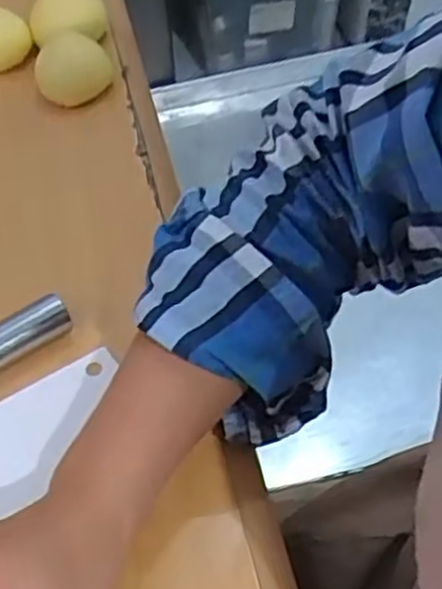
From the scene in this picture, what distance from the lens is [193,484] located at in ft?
1.213

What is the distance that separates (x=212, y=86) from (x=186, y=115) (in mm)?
49

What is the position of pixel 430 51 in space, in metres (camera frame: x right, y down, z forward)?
(0.079, -0.091, 0.312)

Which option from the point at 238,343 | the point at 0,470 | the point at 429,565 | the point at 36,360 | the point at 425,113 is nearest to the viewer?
the point at 429,565

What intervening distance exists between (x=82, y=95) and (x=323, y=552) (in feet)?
1.215

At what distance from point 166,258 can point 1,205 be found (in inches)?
9.04

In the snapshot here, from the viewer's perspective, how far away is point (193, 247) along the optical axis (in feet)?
1.148

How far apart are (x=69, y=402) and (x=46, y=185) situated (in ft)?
0.653

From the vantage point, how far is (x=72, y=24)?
0.607 m

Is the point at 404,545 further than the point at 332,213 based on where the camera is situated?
Yes

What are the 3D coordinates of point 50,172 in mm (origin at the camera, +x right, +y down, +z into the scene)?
(-123, -86, 549)

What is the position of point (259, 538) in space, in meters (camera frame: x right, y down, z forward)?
(0.019, 0.118, 0.353)

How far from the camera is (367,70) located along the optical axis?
0.345 m

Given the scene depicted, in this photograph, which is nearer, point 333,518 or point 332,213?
point 332,213

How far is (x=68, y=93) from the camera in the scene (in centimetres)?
57.6

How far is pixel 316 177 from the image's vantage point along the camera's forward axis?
1.175 feet

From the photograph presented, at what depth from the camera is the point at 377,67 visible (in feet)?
1.124

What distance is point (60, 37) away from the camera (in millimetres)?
592

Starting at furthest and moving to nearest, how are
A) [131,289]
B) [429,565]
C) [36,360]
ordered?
[131,289] > [36,360] > [429,565]

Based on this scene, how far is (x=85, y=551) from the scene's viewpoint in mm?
296

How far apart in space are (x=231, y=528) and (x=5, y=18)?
43.3 centimetres
